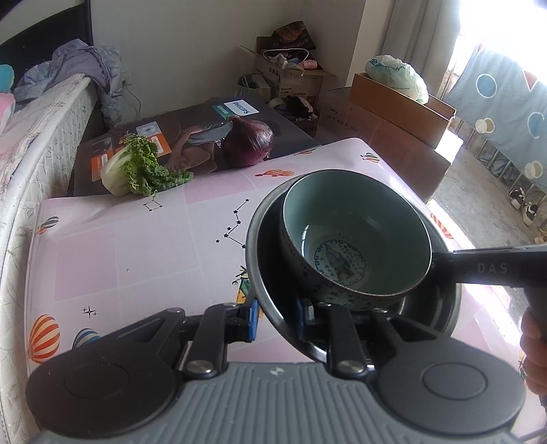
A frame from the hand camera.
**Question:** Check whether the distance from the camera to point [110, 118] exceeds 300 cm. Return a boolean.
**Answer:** false

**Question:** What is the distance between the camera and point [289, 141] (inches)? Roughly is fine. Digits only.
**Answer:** 22

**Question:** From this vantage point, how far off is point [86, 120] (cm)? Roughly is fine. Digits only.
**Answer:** 86

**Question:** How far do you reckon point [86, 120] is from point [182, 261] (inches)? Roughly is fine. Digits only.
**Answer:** 44

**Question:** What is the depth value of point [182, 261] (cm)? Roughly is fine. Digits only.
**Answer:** 28

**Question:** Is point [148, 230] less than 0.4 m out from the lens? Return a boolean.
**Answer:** true

